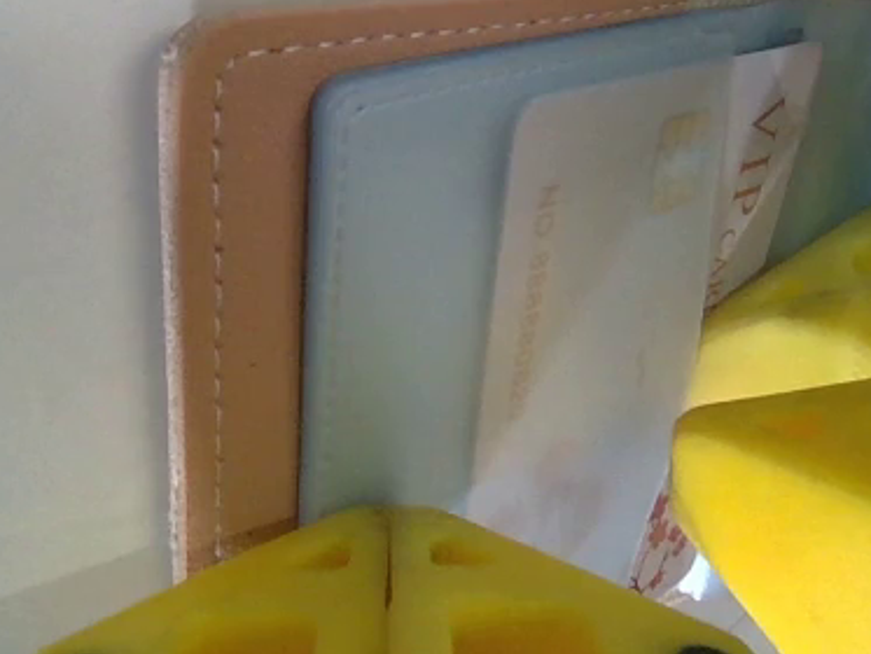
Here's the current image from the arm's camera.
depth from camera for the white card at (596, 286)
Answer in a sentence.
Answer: In this image, the depth of the white card at (596, 286) is roughly 10.0 cm.
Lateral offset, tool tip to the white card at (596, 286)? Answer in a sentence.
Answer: The side offset from the fingertips to the white card at (596, 286) works out to 2.2 cm to the right.
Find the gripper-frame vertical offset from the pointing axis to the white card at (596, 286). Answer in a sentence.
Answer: To line the gripper up with the white card at (596, 286) in its own frame, it must move 2.1 cm up.
